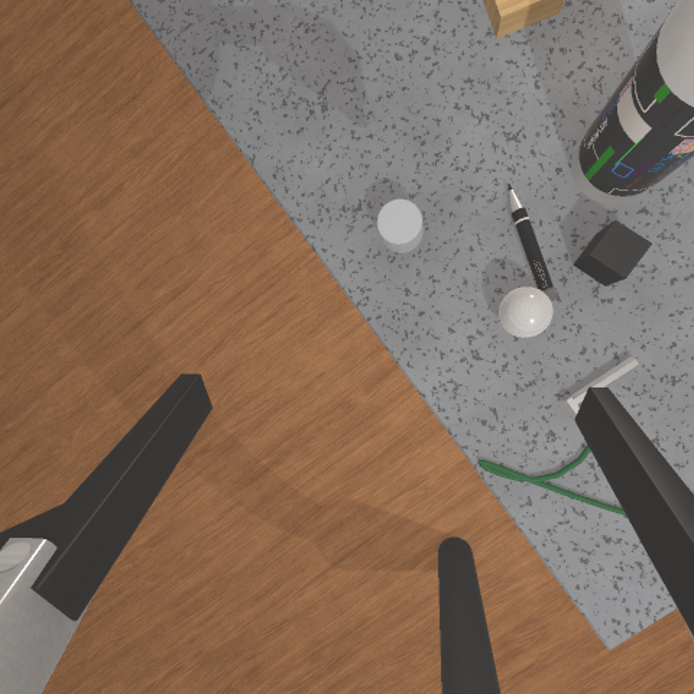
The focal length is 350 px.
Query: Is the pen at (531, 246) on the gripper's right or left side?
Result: Right.
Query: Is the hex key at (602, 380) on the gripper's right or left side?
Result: Right.
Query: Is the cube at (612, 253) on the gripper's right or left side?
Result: Right.
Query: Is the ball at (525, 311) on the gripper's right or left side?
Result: Right.
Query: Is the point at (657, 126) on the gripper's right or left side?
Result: Right.
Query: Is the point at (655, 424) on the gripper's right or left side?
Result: Right.
